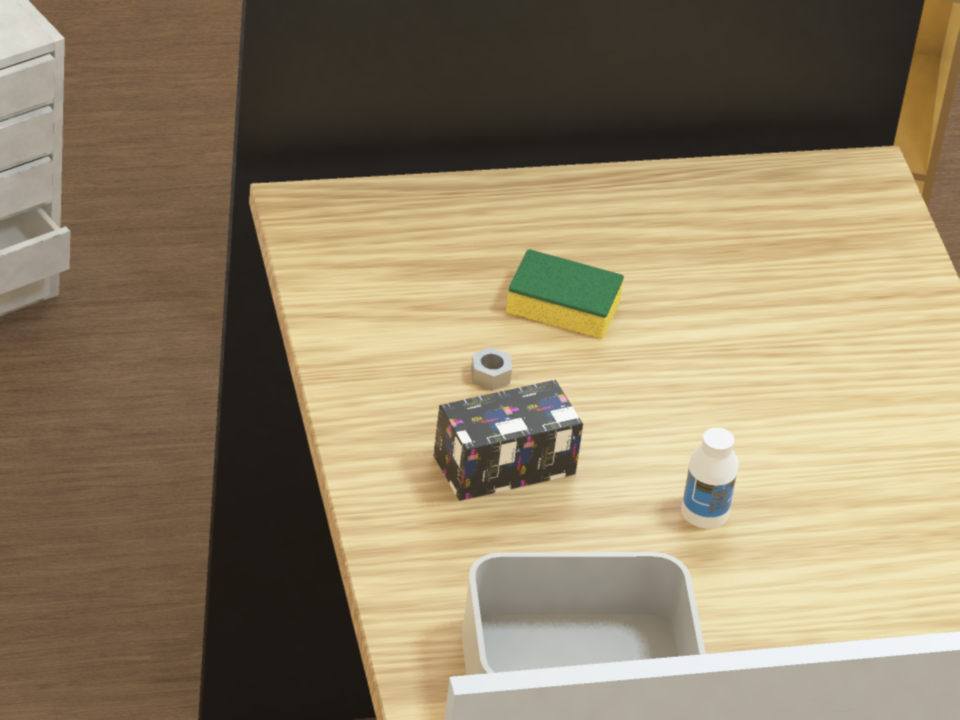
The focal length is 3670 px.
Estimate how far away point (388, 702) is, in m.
3.392
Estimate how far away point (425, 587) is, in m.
3.507
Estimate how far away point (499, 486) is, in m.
3.607
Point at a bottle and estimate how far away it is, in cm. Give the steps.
Position in the image: (710, 480)
Endpoints: (687, 473), (734, 482)
Span in the image = √((734 - 687)² + (482 - 473)²) = 48 px
Real span ≈ 4.7 cm
Depth = focal length × real span / span in the image = 3670 × 4.7 / 48 = 359.4 cm
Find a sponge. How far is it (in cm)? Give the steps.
Position in the image: (564, 293)
Endpoints: (512, 279), (616, 307)
Span in the image = √((616 - 512)² + (307 - 279)²) = 108 px
Real span ≈ 11.2 cm
Depth = focal length × real span / span in the image = 3670 × 11.2 / 108 = 380.6 cm
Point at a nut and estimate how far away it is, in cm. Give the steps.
Position in the image: (488, 363)
Endpoints: (471, 369), (511, 369)
Span in the image = 511 - 471 = 40 px
Real span ≈ 4.1 cm
Depth = focal length × real span / span in the image = 3670 × 4.1 / 40 = 376.2 cm
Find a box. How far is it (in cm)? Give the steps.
Position in the image: (507, 439)
Endpoints: (434, 456), (582, 422)
Span in the image = √((582 - 434)² + (456 - 422)²) = 152 px
Real span ≈ 15.2 cm
Depth = focal length × real span / span in the image = 3670 × 15.2 / 152 = 367.0 cm
